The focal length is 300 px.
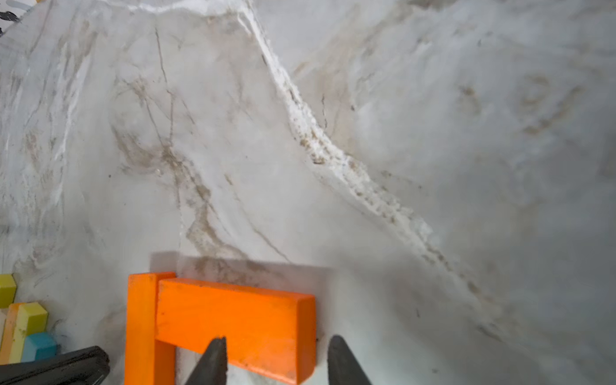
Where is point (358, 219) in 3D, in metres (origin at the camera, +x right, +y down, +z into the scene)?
(0.019, 0.010, 0.122)

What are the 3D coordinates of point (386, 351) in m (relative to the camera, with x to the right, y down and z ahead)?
(0.028, 0.053, 0.112)

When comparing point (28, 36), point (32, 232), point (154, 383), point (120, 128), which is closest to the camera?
point (154, 383)

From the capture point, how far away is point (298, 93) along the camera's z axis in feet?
0.47

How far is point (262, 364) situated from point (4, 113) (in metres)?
0.55

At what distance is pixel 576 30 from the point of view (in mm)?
96

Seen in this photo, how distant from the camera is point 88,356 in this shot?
170 mm

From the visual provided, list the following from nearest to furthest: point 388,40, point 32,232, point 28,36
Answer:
point 388,40, point 32,232, point 28,36

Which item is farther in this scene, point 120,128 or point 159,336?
point 120,128

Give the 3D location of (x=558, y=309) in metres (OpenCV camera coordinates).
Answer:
(0.069, 0.030, 0.092)

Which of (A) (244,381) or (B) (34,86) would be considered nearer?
(A) (244,381)

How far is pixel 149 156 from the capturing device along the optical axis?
19.8 cm

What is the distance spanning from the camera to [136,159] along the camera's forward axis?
207 millimetres

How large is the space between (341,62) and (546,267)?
0.327ft

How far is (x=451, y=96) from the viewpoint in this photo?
0.11 metres

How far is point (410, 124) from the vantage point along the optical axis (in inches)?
4.57

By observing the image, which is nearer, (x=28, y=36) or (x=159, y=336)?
(x=159, y=336)

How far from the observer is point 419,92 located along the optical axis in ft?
0.38

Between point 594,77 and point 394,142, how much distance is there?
5.6 cm

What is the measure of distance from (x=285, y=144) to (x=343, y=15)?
60mm

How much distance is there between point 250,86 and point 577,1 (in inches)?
5.03

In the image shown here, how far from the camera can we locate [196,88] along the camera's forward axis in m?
0.18

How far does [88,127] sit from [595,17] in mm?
327
